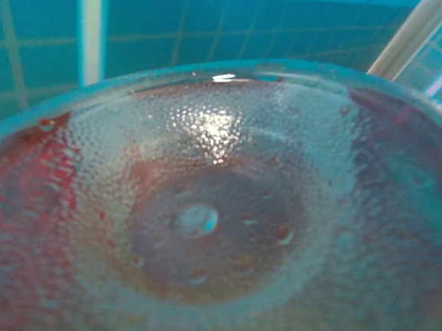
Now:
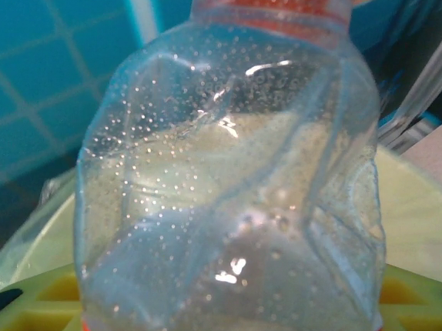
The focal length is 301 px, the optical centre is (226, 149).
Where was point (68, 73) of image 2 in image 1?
[1, 79]
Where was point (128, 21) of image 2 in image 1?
[76, 49]
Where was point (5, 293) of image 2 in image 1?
on the gripper
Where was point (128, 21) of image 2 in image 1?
[75, 50]
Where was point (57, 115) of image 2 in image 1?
out of view
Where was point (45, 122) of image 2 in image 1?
out of view
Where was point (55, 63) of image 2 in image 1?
out of view
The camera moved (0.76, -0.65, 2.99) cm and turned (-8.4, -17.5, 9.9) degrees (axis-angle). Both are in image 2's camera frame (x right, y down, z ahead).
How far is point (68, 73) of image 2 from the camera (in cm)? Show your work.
In image 1: (1, 79)
Lens distortion: small
With the camera's turn undone = (1, 79) rotated by (8.4, 17.5, -9.9) degrees = (105, 74)
Parallax in x = 105 − 68 = 37 px
Pixels from centre = 105 − 226 = -121 px
Depth = (focal length × move right − pixels from centre × move ahead) ÷ parallax = (301 × 0.76 − (-121) × 2.99) ÷ 37 = (228.76 − (-361.79)) ÷ 37 = 590.55 ÷ 37 = 16.0 cm
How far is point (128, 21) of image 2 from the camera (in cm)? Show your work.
In image 1: (76, 49)
Lens distortion: small
With the camera's turn undone = (76, 49) rotated by (8.4, 17.5, -9.9) degrees = (156, 30)
Parallax in x = 156 − 128 = 28 px
Pixels from centre = 156 − 226 = -70 px
Depth = (focal length × move right − pixels from centre × move ahead) ÷ parallax = (301 × 0.76 − (-70) × 2.99) ÷ 28 = (228.76 − (-209.3)) ÷ 28 = 438.06 ÷ 28 = 15.6 cm
